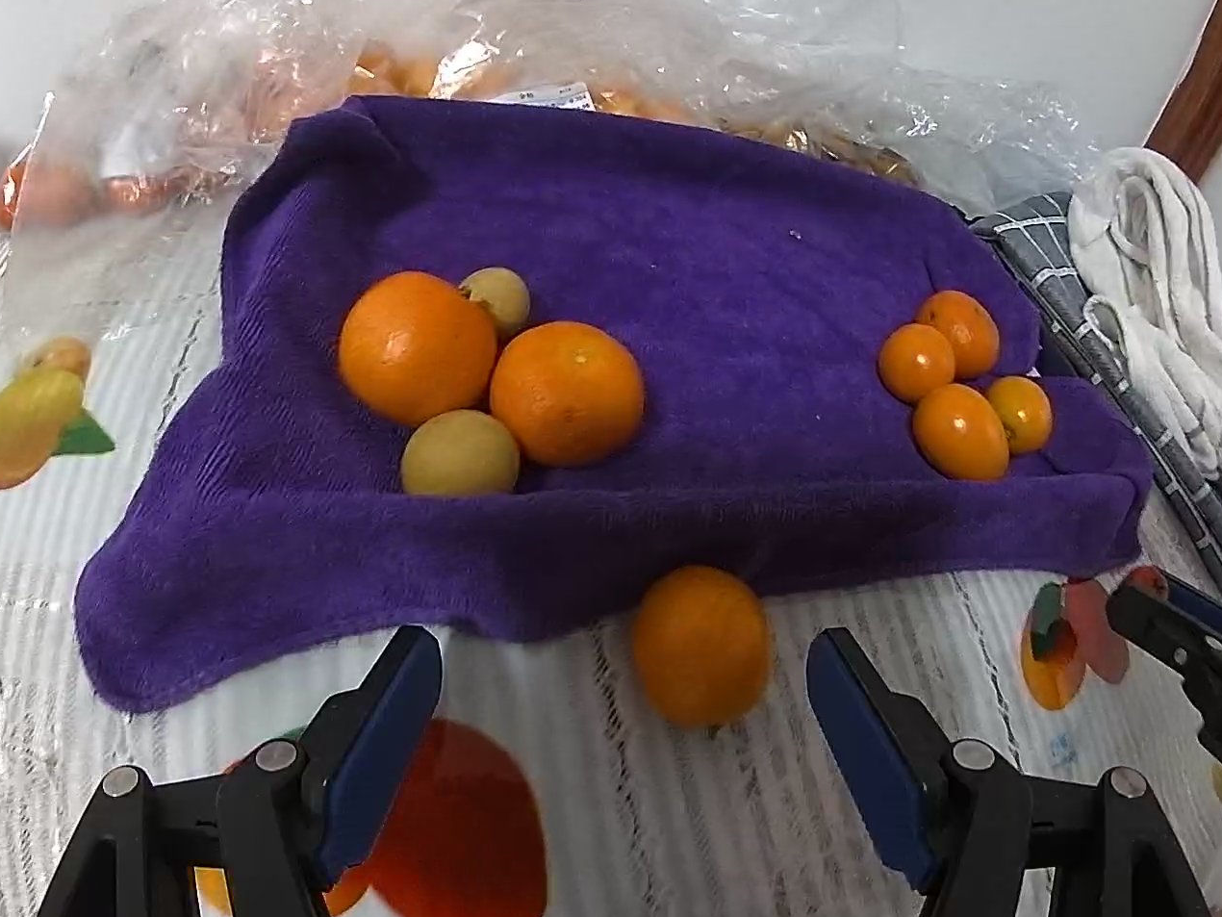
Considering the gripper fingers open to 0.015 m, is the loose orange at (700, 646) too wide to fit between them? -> Yes
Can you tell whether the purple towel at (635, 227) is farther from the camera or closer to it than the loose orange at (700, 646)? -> farther
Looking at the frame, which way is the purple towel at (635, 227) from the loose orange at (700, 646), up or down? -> up
